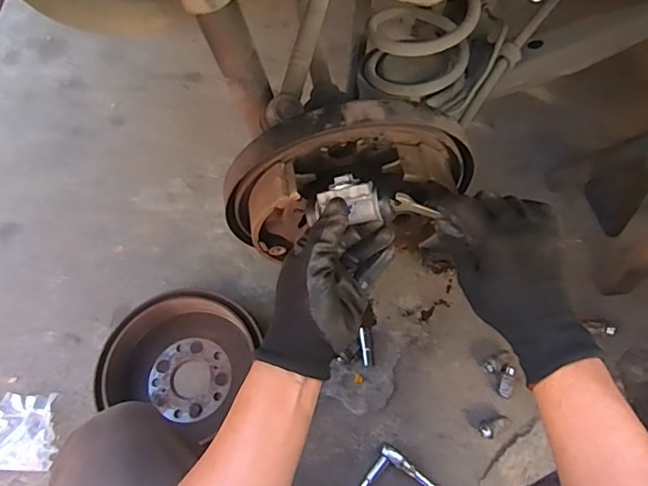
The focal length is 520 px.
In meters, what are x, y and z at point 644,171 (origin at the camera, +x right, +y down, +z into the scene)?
(0.498, -0.111, 0.825)

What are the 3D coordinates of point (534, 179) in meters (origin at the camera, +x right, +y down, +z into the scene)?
(0.405, -0.123, 1.015)

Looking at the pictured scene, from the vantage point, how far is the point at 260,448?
0.39 meters

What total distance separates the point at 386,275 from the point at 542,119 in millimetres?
498

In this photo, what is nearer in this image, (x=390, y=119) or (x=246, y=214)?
(x=390, y=119)

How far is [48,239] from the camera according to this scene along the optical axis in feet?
3.30

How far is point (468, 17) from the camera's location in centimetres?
59.5

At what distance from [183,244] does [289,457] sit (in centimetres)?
66.6

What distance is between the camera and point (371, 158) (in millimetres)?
522

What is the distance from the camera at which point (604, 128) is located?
1055mm

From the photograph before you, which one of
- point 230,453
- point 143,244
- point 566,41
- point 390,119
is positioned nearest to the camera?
point 230,453

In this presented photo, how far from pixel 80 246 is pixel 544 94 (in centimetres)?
101.6

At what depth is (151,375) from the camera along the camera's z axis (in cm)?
86.2

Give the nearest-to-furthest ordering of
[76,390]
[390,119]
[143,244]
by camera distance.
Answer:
[390,119], [76,390], [143,244]

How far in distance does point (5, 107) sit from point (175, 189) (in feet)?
1.64

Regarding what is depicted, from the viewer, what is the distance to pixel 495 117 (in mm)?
1132

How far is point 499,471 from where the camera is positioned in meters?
0.78

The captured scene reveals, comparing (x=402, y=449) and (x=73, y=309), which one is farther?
(x=73, y=309)

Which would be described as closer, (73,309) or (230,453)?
(230,453)

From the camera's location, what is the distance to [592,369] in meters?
0.40

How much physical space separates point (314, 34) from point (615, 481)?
503 mm

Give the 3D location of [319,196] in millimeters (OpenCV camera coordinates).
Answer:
(-4, -41, 462)

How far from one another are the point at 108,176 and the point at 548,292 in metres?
0.92
